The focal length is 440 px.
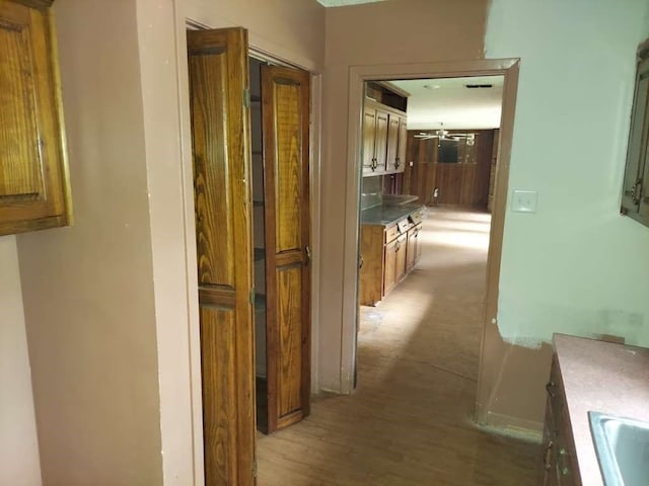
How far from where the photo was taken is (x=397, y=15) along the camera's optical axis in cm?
242

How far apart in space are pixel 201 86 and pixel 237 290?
30.0 inches

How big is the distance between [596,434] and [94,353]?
5.26 ft

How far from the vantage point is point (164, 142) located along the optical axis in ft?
4.69

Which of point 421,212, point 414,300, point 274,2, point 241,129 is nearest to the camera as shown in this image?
point 241,129

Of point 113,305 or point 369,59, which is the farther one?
point 369,59

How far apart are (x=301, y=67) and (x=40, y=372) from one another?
6.13 feet

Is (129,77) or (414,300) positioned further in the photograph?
(414,300)

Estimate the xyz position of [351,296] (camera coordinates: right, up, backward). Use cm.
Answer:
(17, -34, -281)

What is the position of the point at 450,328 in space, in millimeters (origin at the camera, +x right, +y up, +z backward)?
(1155, -784, -4035)

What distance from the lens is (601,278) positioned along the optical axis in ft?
7.45

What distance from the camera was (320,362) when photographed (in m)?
2.95

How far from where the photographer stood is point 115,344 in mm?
1521

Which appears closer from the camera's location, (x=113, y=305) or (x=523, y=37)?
(x=113, y=305)

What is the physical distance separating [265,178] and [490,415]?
1.87 meters

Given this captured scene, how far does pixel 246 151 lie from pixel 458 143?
11643 millimetres

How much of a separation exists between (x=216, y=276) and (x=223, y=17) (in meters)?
1.01

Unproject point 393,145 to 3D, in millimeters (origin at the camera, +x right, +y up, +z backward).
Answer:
(890, 1254, -5652)

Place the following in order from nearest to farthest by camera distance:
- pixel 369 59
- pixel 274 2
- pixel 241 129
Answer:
pixel 241 129 < pixel 274 2 < pixel 369 59

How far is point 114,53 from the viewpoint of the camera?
134 centimetres

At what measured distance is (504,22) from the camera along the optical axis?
2232mm

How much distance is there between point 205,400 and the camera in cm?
180

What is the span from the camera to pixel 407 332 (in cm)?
394
